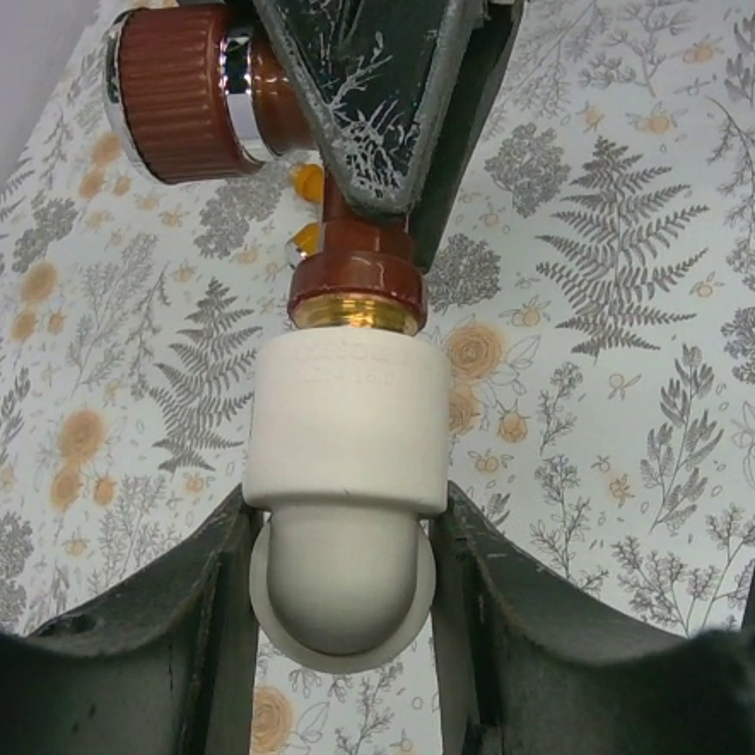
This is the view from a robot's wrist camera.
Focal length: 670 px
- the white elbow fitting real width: 3.5cm
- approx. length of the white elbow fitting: 5.9cm
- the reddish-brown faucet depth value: 12.4cm
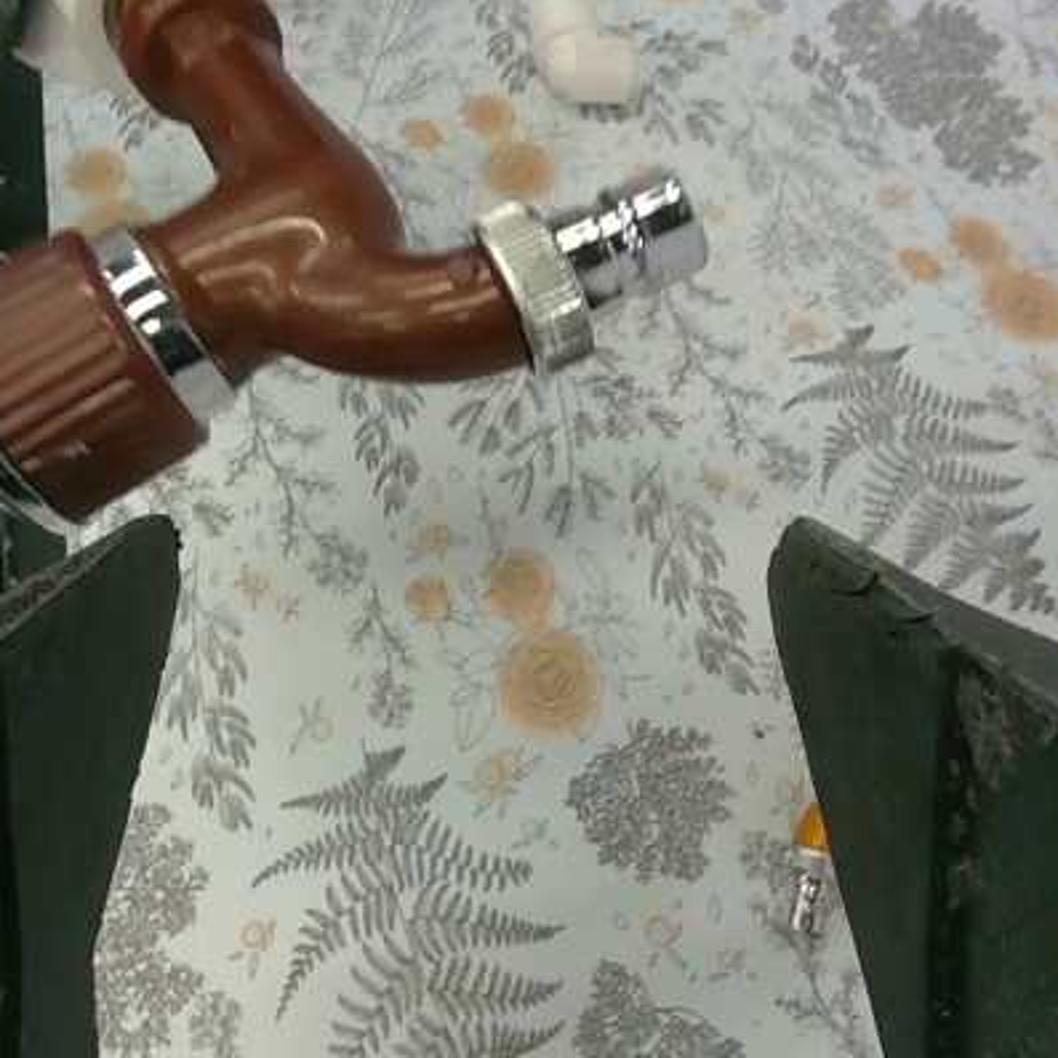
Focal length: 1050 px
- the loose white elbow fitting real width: 3.8cm
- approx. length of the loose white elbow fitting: 7.0cm
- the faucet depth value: 14.2cm
